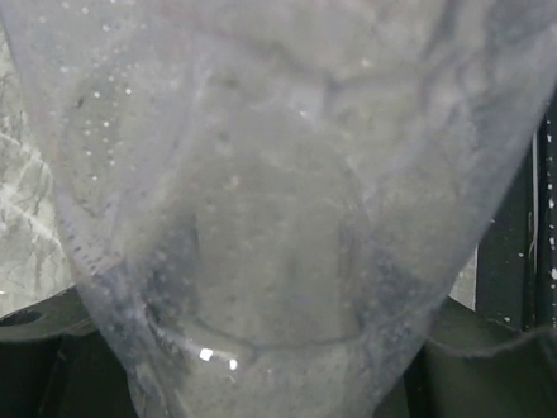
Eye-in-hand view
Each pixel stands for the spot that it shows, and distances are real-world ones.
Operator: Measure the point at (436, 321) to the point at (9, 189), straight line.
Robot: 10.9 inches
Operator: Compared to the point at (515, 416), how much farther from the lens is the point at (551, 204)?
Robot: 8.6 inches
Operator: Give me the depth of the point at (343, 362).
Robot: 2.2 inches
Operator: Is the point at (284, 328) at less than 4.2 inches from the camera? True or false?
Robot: true
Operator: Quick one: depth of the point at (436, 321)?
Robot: 3.1 inches
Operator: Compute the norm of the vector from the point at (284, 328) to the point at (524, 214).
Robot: 9.7 inches
